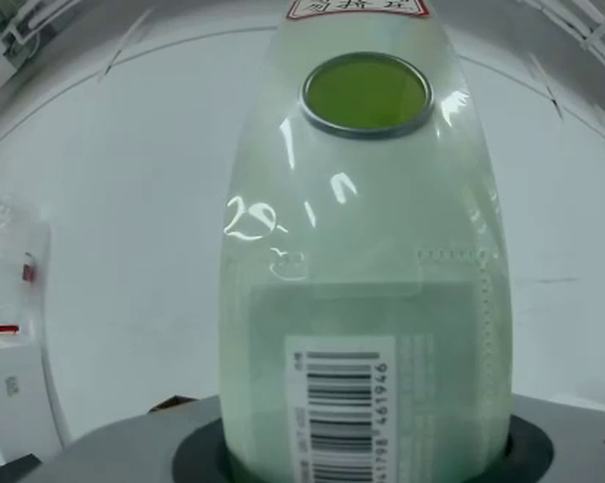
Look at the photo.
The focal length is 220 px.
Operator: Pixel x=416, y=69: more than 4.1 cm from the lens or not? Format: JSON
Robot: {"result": true}
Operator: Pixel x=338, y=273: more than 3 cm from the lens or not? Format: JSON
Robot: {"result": true}
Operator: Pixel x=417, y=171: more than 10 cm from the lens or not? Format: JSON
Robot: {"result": false}
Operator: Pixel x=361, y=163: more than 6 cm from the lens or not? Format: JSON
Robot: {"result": true}
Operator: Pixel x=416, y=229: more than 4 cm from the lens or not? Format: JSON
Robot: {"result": true}
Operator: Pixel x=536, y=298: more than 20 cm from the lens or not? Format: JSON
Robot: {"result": true}
